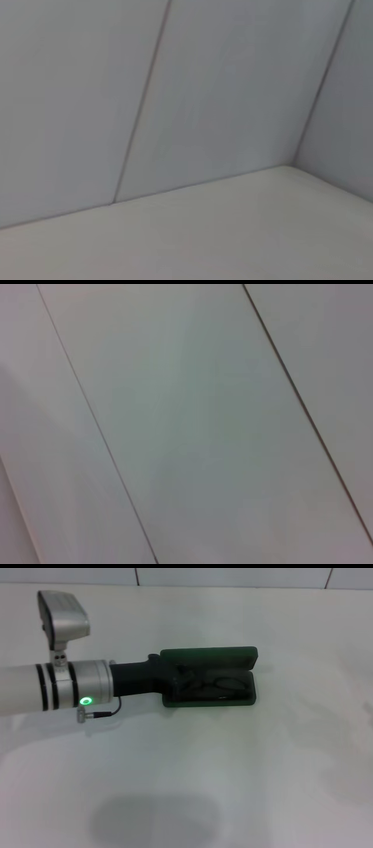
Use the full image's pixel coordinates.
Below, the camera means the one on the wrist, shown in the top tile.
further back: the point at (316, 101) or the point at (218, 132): the point at (316, 101)
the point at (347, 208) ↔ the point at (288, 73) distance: 0.184 m
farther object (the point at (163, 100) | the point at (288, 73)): the point at (288, 73)
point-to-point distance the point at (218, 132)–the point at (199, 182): 0.061 m
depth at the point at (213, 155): 0.642 m
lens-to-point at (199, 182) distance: 0.648 m
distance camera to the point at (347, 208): 0.734 m
